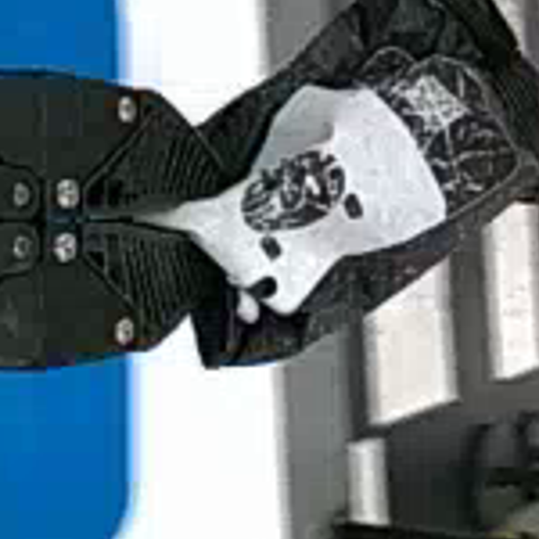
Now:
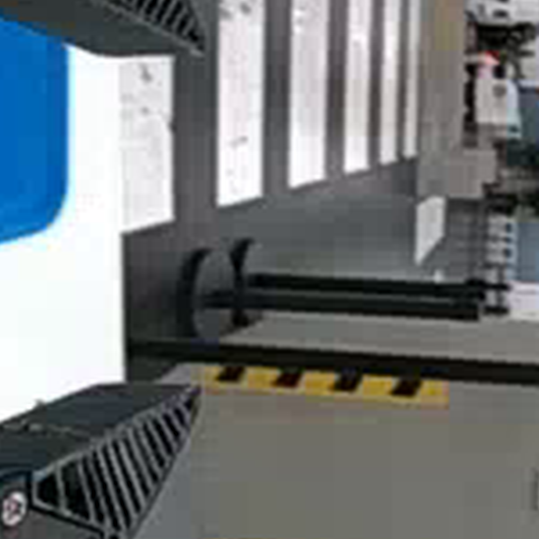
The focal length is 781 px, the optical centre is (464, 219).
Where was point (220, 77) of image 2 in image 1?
[489, 250]
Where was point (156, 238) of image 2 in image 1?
[430, 422]
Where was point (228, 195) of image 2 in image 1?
[510, 367]
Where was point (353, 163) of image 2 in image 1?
out of view
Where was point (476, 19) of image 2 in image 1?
out of view
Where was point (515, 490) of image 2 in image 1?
out of view
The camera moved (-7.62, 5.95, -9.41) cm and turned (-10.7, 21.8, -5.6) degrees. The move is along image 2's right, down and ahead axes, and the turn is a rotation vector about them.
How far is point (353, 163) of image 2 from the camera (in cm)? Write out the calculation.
Match in image 1: out of view, so can't triangulate
Depth by eye ≈ 437.6 cm
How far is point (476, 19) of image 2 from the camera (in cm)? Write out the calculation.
Match in image 1: out of view, so can't triangulate
Depth by eye ≈ 916.9 cm
